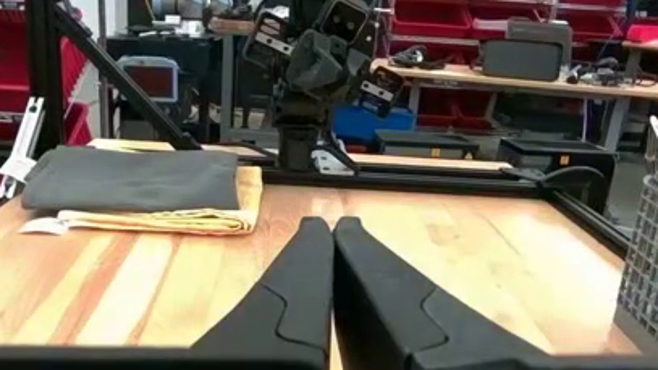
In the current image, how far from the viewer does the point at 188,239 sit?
55.8 cm

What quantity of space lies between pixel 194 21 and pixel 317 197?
2.230 meters

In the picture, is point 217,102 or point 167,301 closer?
point 167,301

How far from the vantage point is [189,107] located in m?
2.759

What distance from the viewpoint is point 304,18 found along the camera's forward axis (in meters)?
0.622

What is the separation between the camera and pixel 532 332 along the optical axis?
1.522ft

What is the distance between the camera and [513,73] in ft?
10.429

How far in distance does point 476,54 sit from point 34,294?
3.613 m

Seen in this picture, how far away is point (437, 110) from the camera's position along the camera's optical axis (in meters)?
3.679

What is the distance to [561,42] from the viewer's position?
3.238 meters

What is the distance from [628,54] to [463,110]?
125.7 centimetres

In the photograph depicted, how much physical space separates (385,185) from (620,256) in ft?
0.972

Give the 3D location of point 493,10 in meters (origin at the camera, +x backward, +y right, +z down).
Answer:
(-3.802, 1.171, -1.257)

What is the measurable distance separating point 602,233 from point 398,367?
0.693 m

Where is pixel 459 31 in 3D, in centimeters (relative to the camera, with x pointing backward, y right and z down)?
(-367.6, 89.9, -107.2)

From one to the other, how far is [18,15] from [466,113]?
2.914m

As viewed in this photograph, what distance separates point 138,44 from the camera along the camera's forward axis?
8.536 ft

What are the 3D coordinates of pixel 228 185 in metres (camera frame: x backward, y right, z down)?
(-0.639, -0.125, 0.000)

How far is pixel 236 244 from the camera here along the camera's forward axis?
1.843ft

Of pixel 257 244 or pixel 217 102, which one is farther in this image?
pixel 217 102

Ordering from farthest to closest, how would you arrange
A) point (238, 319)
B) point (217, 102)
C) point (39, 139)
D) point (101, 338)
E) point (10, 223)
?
point (217, 102) > point (39, 139) > point (10, 223) > point (101, 338) > point (238, 319)

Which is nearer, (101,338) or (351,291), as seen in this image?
(351,291)

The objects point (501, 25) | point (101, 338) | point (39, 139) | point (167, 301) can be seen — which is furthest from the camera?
point (501, 25)
